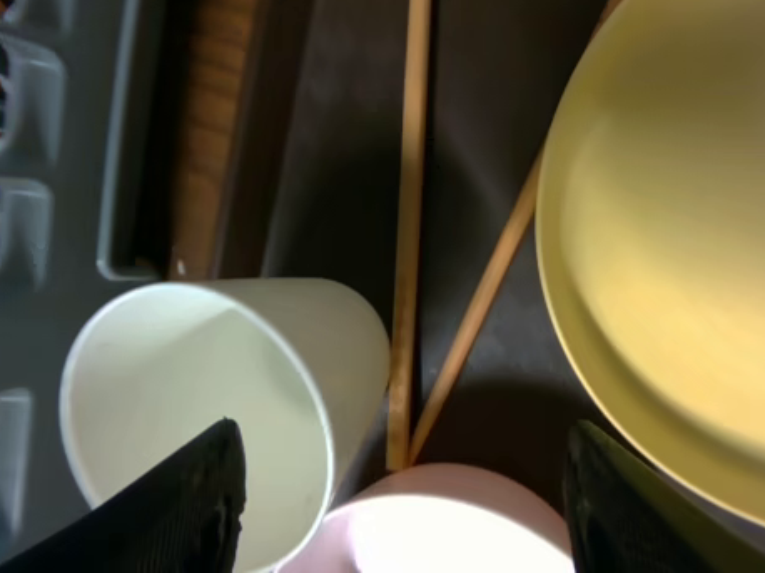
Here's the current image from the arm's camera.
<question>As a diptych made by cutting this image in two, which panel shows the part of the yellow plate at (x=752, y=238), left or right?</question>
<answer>Right</answer>
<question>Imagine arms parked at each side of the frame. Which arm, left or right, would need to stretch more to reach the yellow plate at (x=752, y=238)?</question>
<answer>Left</answer>
